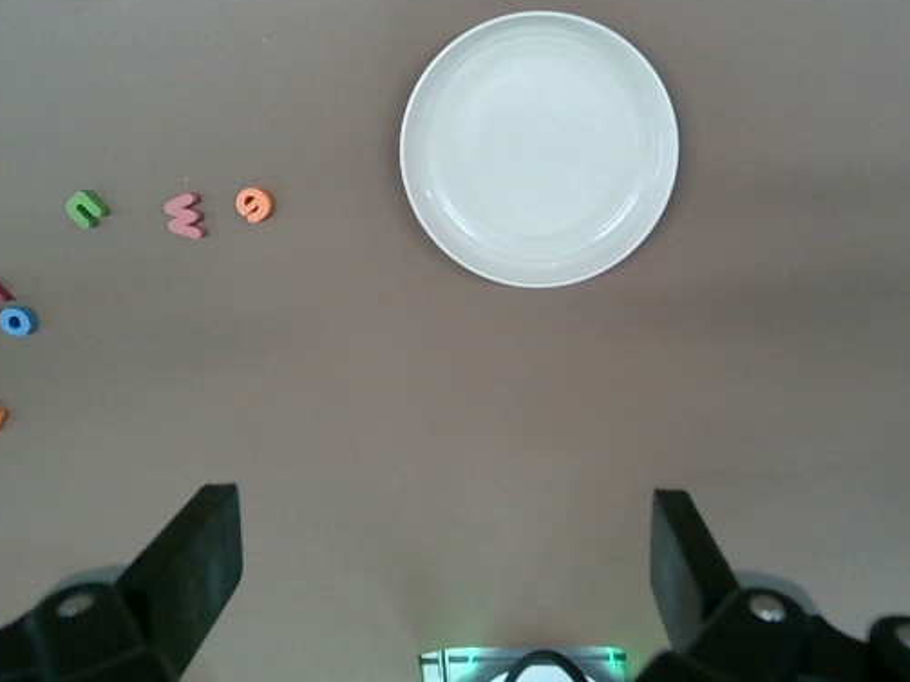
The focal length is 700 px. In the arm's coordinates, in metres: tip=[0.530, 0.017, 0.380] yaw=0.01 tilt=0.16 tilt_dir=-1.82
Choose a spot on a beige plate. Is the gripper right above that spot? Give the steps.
Beige plate: at (541, 151)
Where the gripper would land: (498, 196)
Error right in the image ≈ 0.032 m
Error up in the image ≈ 0.035 m
Image right, in the arm's axes = (cos(yaw), sin(yaw)) = (cos(0.01), sin(0.01)) = (1.000, 0.010)
Image up, in the arm's axes = (-sin(yaw), cos(yaw)) = (-0.010, 1.000)
Move = error right × image right + error up × image up = 0.032 × (1.000, 0.010) + 0.035 × (-0.010, 1.000) = (0.032, 0.035) m
Target = tip + move = (0.530, 0.017) + (0.032, 0.035) = (0.562, 0.052) m
Length of the move = √(0.032² + 0.035²) = 0.047 m
Lined up (within 0.02 m)? 0.047 ≥ 0.02, so no
